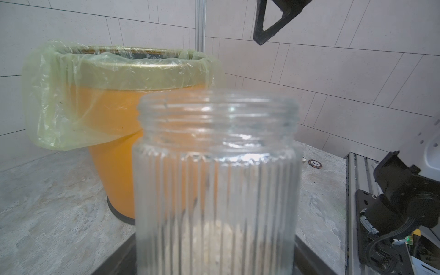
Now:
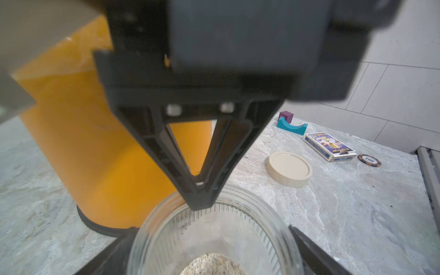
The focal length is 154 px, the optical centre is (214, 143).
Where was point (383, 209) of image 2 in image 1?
[317, 196]
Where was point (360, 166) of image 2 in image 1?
[309, 168]
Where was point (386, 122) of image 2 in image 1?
[329, 135]
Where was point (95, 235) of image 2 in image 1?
[129, 226]
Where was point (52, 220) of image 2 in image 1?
[94, 218]
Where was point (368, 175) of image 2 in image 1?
[312, 175]
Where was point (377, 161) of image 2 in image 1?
[319, 164]
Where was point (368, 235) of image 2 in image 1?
[305, 212]
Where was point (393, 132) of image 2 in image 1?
[334, 142]
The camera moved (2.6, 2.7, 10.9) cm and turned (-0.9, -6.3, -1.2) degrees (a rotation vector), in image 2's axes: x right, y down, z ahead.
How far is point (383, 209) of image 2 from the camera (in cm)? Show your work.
In image 1: (317, 196)
Lens distortion: small, but non-square pixels can throw off triangulation
Depth ≈ 24.5 cm
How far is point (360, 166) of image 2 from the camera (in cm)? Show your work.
In image 1: (309, 168)
Lens distortion: small
Corrected for the turn = (309, 168) rotated by (0.9, 6.3, 1.2) degrees = (333, 170)
Disparity in x = 333 - 360 = -27 px
Pixels from centre = 333 - 214 = 119 px
Depth = (focal length × move right - pixels from centre × move ahead) / disparity = (154 × 2.6 - 119 × 10.9) / (-27) = (400.4 - 1297.1) / (-27) = -896.7 / (-27) = 33.2 cm
